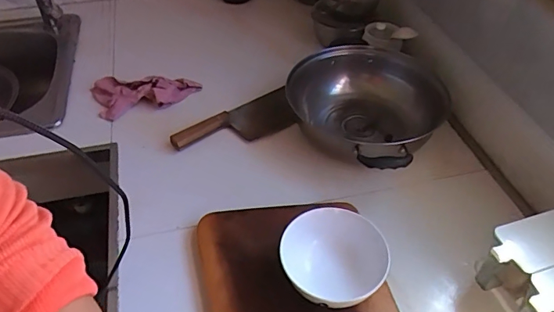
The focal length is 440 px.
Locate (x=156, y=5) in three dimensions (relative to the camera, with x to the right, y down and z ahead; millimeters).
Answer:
(-320, -399, 1172)

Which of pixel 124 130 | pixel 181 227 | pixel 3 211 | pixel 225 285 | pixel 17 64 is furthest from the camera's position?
pixel 17 64

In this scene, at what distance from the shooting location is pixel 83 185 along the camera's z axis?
0.937 m

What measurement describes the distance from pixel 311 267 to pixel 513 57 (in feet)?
1.488

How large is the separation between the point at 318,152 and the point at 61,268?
0.500 meters

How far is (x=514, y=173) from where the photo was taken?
706 millimetres

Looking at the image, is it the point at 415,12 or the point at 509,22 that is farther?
the point at 415,12

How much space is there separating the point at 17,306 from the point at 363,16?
850mm

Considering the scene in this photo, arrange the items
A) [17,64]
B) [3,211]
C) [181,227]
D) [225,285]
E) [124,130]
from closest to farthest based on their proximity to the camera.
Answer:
[3,211], [225,285], [181,227], [124,130], [17,64]

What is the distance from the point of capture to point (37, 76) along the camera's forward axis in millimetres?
1053

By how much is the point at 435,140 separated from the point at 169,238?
475 mm

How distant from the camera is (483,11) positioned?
29.67 inches

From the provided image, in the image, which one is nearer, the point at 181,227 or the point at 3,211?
the point at 3,211

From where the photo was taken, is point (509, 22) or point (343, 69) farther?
point (343, 69)

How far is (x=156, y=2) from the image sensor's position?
1174 mm

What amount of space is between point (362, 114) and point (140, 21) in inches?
27.17

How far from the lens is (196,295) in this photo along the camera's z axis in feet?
1.990

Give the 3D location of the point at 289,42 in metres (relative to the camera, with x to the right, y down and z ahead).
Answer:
(0.029, -0.270, 1.057)

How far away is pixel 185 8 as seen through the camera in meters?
1.162

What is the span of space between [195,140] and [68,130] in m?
0.240

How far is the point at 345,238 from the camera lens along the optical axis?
1.875 ft

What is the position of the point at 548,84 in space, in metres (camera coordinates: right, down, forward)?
(0.397, -0.105, 0.649)

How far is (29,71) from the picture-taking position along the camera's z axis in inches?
41.53
